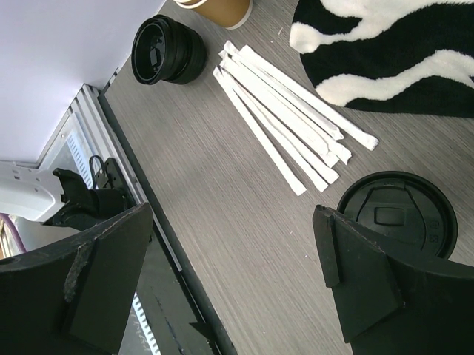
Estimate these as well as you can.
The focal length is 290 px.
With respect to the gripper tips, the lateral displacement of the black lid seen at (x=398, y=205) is 5.0 inches to the right.
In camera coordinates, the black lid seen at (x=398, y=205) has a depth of 8.7 inches.
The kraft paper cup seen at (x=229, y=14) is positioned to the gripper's left.
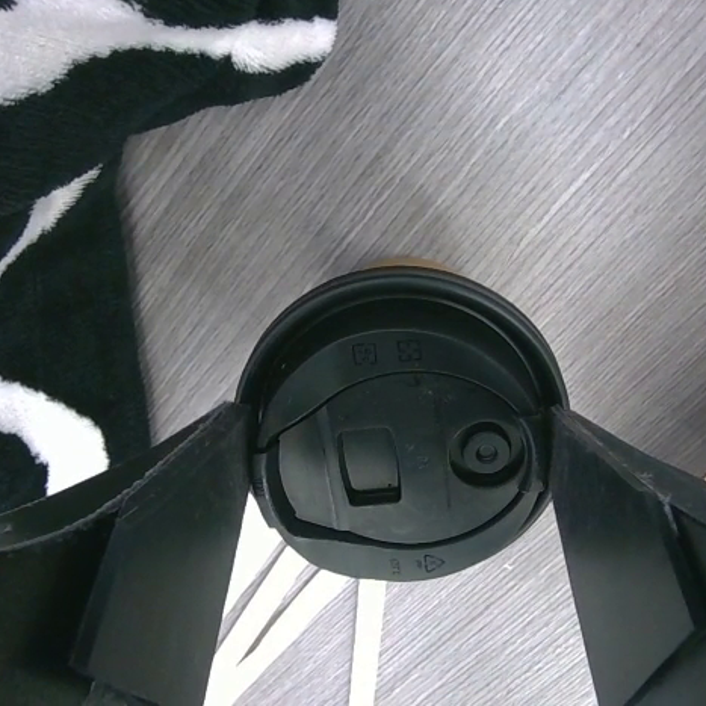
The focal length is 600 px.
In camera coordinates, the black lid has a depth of 5.5 inches.
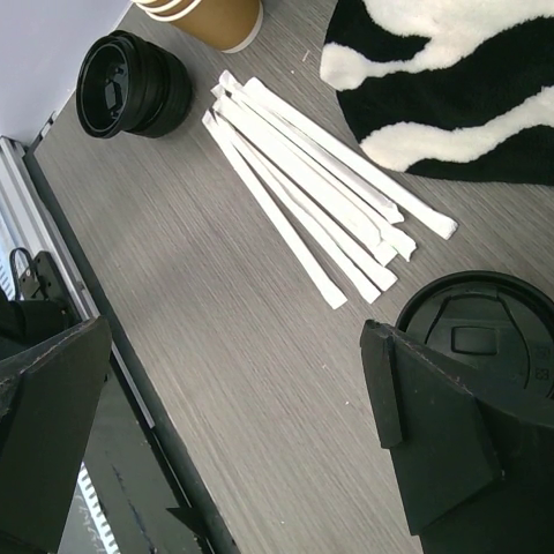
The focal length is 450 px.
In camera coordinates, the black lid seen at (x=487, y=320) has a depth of 8.9 inches.
